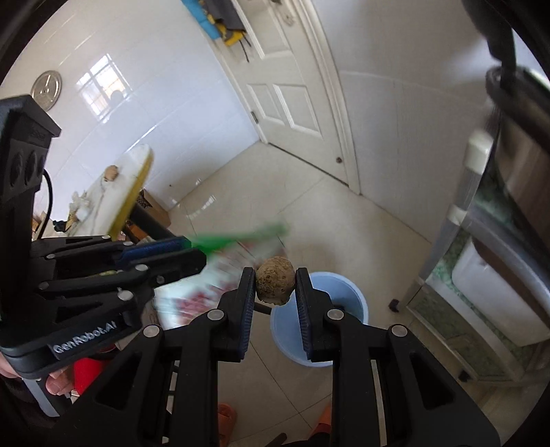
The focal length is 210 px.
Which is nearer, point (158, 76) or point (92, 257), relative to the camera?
point (92, 257)

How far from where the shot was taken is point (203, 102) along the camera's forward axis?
1.234 meters

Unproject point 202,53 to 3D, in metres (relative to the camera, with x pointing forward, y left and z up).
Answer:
(1.015, 0.468, 1.114)

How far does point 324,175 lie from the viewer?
111.5cm

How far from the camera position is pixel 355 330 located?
0.068 meters

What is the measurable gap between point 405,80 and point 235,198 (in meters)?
1.098

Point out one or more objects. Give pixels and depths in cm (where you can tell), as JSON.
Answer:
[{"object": "orange slipper", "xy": [227, 419]}, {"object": "bucket", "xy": [343, 292]}, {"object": "brown crumpled ball", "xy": [275, 285], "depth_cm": 10.5}]

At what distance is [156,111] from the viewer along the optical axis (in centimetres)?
109.7

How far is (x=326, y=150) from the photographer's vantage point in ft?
3.138

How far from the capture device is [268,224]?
1.062 meters

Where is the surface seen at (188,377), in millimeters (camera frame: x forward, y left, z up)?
(48, 26, -47)

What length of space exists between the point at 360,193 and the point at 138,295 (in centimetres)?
99.9

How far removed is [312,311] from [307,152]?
1152 mm

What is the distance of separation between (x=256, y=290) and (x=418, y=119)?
56.8 cm

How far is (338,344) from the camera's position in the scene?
0.067 m

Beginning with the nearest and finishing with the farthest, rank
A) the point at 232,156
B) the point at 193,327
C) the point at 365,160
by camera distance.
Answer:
the point at 193,327 < the point at 365,160 < the point at 232,156

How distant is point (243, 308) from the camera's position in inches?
3.38

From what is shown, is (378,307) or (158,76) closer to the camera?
(378,307)
